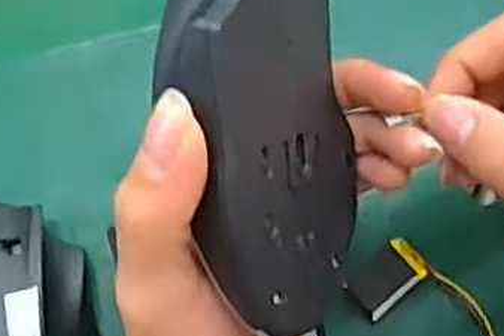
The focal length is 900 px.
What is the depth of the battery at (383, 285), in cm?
37.4
